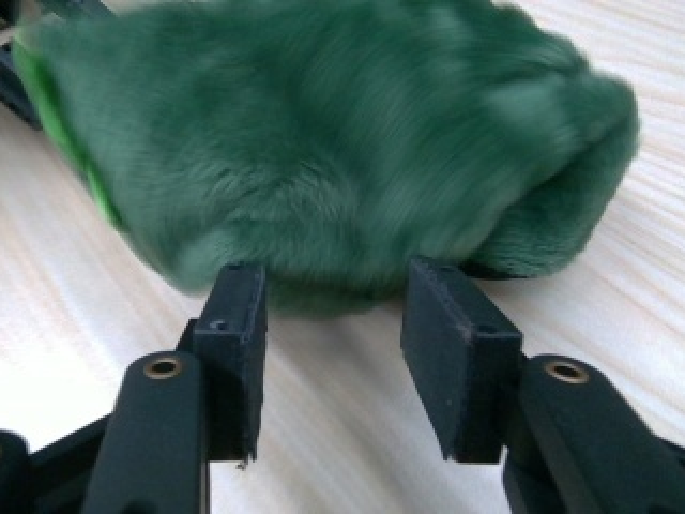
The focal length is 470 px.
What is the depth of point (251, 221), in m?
0.11
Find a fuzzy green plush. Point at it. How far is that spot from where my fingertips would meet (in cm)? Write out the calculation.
Where the fingertips would meet: pixel (327, 284), depth ≈ 11.2 cm
Fuzzy green plush: pixel (320, 140), depth ≈ 12.8 cm
Ahead = object depth − fingertip depth = 12.8 − 11.2 = 1.6 cm
Right of the fingertips ≈ -0.1 cm
Down from the fingertips ≈ -3.9 cm
Straight-line distance = √(ahead² + right² + down²) = √(1.6² + (-0.1)² + (-3.9)²) = 4.2 cm
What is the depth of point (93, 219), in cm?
19.8
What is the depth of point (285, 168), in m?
0.13
